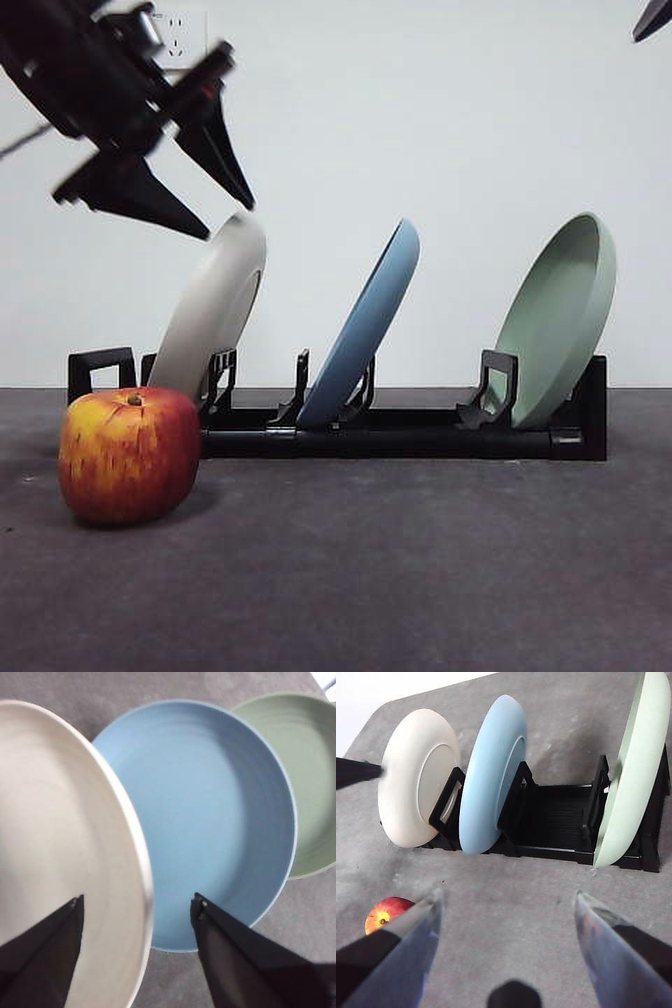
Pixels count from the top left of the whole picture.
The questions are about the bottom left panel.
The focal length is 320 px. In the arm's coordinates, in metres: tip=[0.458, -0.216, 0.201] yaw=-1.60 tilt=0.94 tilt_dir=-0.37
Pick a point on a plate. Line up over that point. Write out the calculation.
Plate: at (29, 826)
Where the gripper would land: (99, 932)
Error right in the picture ≈ -0.045 m
Error up in the picture ≈ 0.073 m
Picture right, in the arm's axes = (cos(yaw), sin(yaw)) = (cos(-1.60), sin(-1.60)) = (-0.029, -1.000)
Picture up, in the arm's axes = (-sin(yaw), cos(yaw)) = (1.000, -0.029)
Move = error right × picture right + error up × picture up = -0.045 × (-0.029, -1.000) + 0.073 × (1.000, -0.029) = (0.074, 0.043) m
Target = tip + move = (0.458, -0.216) + (0.074, 0.043) = (0.532, -0.173) m
Length of the move = √(0.074² + 0.043²) = 0.086 m
Already lined up (within 0.02 m)? 0.086 ≥ 0.02, so no
